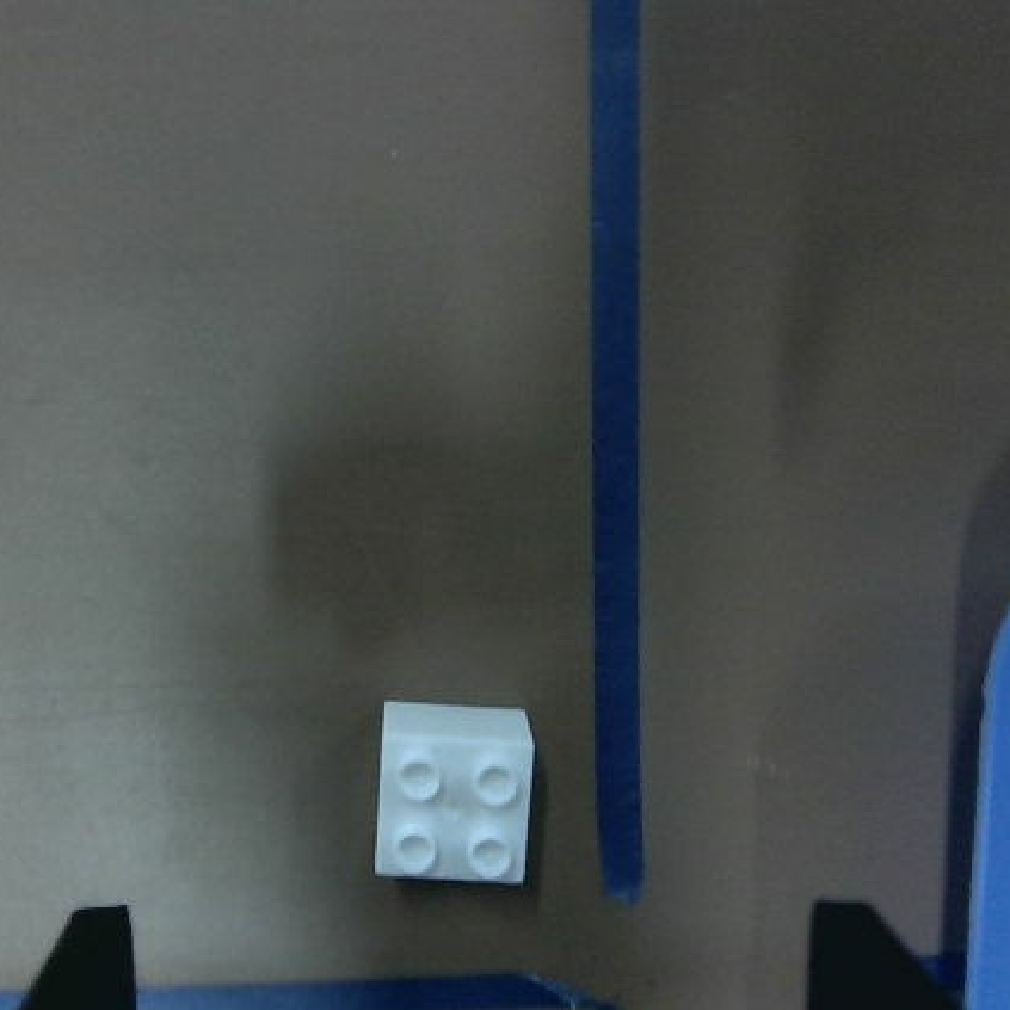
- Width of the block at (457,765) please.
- Around 1.3 in
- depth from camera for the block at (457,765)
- Around 9.5 in
